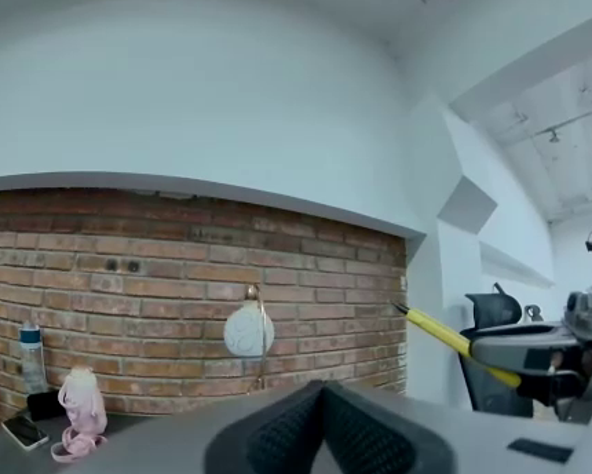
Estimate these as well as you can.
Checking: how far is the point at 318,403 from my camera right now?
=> 8.3cm
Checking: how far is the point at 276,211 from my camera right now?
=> 75.1cm
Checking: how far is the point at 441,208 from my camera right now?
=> 76.2cm
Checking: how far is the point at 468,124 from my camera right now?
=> 93.6cm
